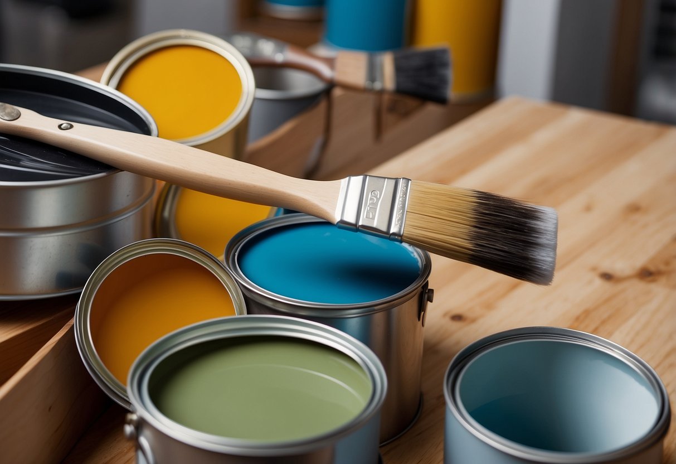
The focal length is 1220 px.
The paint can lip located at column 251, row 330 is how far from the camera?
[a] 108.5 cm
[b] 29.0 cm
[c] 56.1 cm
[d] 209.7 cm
c
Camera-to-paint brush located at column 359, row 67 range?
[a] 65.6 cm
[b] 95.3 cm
b
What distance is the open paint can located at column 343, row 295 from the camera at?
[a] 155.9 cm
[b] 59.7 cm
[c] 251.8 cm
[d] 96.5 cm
b
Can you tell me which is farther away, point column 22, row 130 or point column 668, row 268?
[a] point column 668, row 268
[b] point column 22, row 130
a
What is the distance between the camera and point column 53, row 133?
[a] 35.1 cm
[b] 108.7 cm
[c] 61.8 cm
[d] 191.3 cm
c
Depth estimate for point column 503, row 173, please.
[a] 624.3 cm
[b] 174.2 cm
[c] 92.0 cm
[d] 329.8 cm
c
